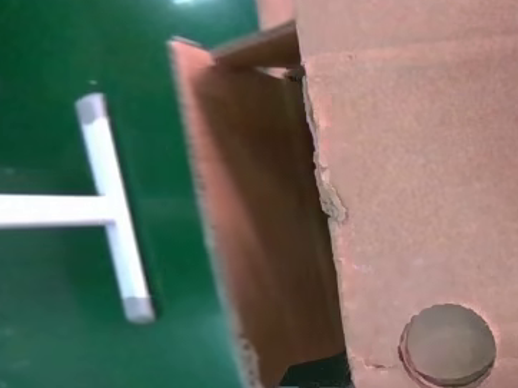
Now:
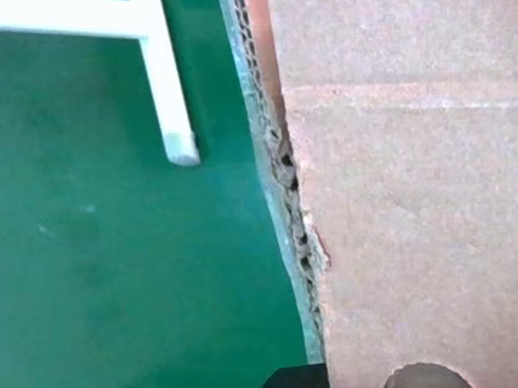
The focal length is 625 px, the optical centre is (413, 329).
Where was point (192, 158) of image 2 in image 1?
[148, 316]
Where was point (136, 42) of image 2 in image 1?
[102, 227]
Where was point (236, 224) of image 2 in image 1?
[184, 371]
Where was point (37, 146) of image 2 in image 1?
[2, 313]
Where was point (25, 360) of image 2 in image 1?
out of view
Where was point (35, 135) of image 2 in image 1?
[1, 304]
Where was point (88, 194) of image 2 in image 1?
[47, 352]
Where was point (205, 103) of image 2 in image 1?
[158, 272]
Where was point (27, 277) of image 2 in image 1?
out of view
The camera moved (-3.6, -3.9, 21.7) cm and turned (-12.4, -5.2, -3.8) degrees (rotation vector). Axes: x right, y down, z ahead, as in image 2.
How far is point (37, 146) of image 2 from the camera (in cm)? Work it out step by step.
Match in image 1: (2, 313)
Lens distortion: small
With the camera's turn undone = (2, 313) rotated by (12.4, 5.2, 3.8) degrees = (73, 154)
Shift in x = 73 - 37 = 36 px
Pixels from centre = 73 - 413 = -340 px
Depth = (focal length * move right - pixels from centre * move ahead) / shift = (625 * (-3.6) - (-340) * 21.7) / 36 = (-2250 - (-7378)) / 36 = 5128 / 36 = 142.4 cm
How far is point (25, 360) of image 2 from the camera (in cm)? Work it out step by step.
Match in image 1: out of view, so can't triangulate
Depth by eye: about 175.3 cm
